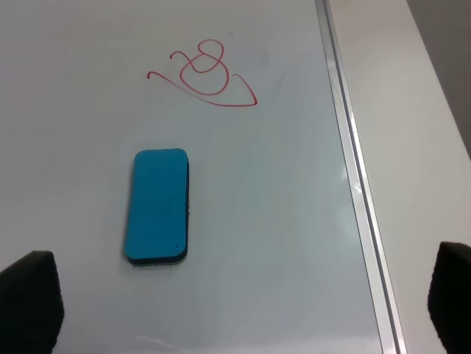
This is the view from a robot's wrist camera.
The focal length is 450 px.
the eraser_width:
6.0 centimeters
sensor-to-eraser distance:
45.0 centimeters
